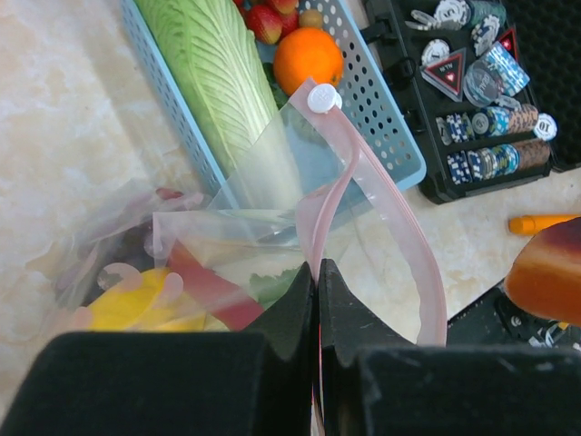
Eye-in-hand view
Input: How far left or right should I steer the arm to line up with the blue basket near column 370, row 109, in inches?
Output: right 2.2 inches
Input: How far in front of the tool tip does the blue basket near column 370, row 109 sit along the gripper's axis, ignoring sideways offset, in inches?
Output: 11.5 inches
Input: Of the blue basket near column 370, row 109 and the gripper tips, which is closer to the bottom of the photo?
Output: the gripper tips
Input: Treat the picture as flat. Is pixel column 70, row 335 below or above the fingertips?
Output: below
